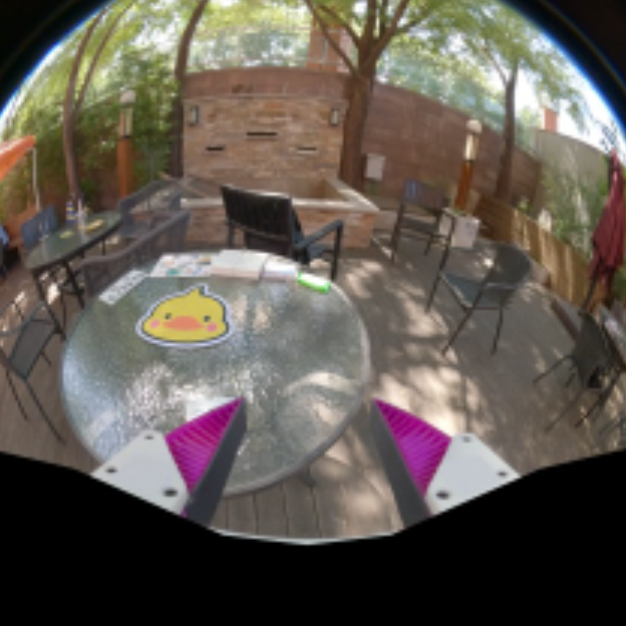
Taking the dark chair at (272, 224) as the closer one, how much farther is the wooden deck at (422, 317)? Measure in meters.

About 0.73 m.

Taking the brick wall at (272, 121) as the closer one, how much farther is the point at (278, 173)? Measure in meters.

About 0.58 m.

Taking the point at (103, 371) as the closer one, how much farther is the point at (452, 356)? Measure in meters.

About 1.20 m.

Taking the point at (185, 350) as the closer one, how much farther is the point at (221, 154)? Measure in meters.

About 2.97 m.

Taking the point at (203, 299) as the closer one, how much farther is the point at (194, 112)? Measure in meters.

About 2.23 m.

How long would a straight line from the wooden deck at (422, 317) to the dark chair at (272, 224) be? Measure in meters.

About 1.36 m.

